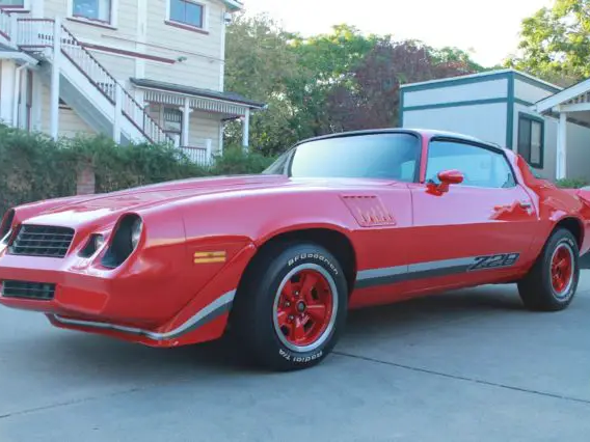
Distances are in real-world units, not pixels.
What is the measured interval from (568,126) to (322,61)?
22.9 m

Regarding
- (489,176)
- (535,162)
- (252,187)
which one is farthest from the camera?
(535,162)

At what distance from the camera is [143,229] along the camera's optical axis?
337 centimetres

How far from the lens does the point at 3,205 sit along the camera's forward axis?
1094 cm

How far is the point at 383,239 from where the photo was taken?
4.35 metres

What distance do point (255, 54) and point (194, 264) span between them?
102 feet

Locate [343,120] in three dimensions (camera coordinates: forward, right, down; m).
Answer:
(38.50, 2.65, -5.51)

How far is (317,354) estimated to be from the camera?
13.0 feet

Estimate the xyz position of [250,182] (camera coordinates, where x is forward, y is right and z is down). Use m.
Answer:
(4.54, -0.29, -0.25)

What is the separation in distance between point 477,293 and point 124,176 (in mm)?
7214

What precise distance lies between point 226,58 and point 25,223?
3044 centimetres

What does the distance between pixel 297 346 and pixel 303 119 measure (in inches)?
1426

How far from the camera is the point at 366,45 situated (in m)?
43.8

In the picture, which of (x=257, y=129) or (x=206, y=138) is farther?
(x=257, y=129)

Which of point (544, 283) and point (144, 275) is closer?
point (144, 275)

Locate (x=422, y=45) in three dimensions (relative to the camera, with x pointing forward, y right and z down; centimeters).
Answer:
(3883, 706, -976)

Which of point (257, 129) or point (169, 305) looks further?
point (257, 129)

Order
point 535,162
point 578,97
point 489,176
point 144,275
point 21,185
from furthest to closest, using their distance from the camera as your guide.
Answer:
point 535,162 → point 578,97 → point 21,185 → point 489,176 → point 144,275

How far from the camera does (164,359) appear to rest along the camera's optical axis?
418 centimetres

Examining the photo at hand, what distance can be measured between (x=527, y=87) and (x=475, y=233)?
54.5 ft

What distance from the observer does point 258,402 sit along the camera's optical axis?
3.35 meters

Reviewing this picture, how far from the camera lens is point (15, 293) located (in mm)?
3756

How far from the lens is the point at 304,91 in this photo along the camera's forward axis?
1589 inches
